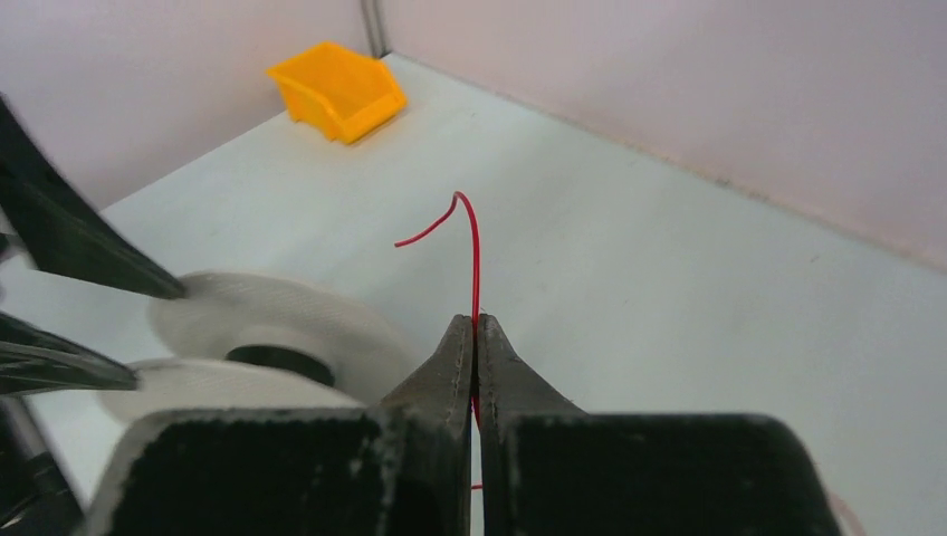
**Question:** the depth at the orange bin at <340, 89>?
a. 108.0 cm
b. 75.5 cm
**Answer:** b

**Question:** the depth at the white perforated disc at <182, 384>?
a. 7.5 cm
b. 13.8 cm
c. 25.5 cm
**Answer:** c

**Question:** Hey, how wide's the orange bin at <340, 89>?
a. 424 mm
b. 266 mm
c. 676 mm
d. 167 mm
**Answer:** d

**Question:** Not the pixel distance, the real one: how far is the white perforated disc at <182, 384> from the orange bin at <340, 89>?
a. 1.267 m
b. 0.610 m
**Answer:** b

